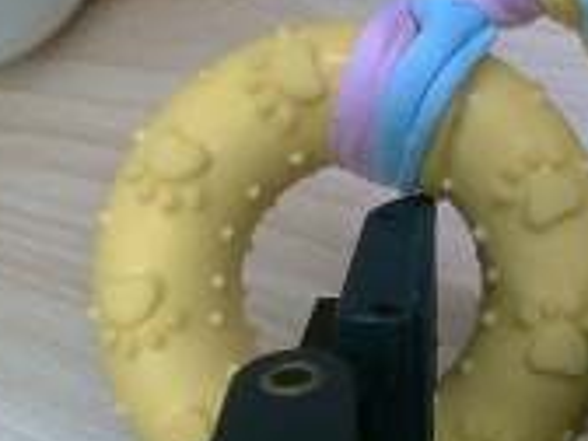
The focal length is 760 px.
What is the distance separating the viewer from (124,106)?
19.7cm

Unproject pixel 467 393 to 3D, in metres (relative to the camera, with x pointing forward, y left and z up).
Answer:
(0.092, -0.021, -0.021)

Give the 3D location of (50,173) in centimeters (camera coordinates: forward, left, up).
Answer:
(19.6, 5.5, 1.1)

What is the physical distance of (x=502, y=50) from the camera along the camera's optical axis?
0.595 ft

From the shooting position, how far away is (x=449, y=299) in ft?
0.555

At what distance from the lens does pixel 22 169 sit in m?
0.198

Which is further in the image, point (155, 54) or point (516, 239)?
point (155, 54)

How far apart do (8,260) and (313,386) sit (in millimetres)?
138

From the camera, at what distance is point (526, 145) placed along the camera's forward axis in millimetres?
90

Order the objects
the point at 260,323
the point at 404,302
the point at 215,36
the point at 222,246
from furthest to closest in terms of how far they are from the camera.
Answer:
1. the point at 215,36
2. the point at 260,323
3. the point at 222,246
4. the point at 404,302

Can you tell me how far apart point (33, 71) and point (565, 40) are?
13.1cm

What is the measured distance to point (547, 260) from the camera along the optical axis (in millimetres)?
89

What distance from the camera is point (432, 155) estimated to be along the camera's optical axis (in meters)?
0.095

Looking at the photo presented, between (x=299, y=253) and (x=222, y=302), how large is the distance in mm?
77

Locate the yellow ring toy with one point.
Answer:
[250, 288]

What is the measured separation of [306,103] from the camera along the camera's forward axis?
9.8 cm

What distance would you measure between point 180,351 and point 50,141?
0.113 metres

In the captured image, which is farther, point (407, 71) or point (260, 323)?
point (260, 323)
